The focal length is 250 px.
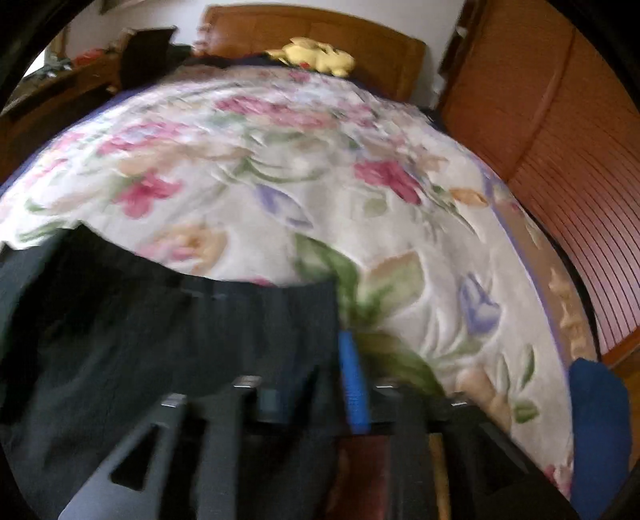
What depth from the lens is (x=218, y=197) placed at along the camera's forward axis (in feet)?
0.883

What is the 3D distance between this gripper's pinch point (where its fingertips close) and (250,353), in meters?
0.053

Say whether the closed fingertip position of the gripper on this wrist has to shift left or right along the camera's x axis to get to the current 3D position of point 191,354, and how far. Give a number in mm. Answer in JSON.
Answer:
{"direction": "left", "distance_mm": 88}

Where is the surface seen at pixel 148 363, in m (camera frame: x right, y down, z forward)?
(-0.120, 0.064, 0.135)

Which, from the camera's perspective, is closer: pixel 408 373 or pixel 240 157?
pixel 408 373

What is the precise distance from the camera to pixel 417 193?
37.9cm

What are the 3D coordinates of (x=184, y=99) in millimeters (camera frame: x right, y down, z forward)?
(-420, -543, 541)

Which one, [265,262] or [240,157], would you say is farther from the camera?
[240,157]

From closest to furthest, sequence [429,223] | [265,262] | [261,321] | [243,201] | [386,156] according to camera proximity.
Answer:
[261,321] → [265,262] → [243,201] → [429,223] → [386,156]

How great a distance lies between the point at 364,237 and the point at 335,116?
0.530 meters

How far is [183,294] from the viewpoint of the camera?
18.1 centimetres

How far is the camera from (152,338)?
14.7 cm

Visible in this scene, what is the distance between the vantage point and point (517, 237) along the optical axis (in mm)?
336

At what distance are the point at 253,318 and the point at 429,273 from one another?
0.650 feet

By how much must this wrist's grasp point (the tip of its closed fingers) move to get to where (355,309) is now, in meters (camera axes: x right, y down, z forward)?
(0.031, -0.004, 0.085)

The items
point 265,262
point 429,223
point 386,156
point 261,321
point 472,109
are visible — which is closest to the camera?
point 261,321

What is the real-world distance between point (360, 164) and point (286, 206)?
0.643 ft

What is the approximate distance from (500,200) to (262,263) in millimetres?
478

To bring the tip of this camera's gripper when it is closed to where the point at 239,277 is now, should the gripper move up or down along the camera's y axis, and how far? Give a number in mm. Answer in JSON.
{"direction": "up", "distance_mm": 32}

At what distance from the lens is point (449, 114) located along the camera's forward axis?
961 millimetres

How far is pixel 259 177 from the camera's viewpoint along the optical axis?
313 millimetres

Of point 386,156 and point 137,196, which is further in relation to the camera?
point 386,156

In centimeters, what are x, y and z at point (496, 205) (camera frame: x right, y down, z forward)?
(35.1, -13.3, 38.3)

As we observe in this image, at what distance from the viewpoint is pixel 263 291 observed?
188 millimetres

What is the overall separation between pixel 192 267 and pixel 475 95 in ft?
4.244

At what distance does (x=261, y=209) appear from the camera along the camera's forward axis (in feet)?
0.890

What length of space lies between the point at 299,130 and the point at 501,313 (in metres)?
0.495
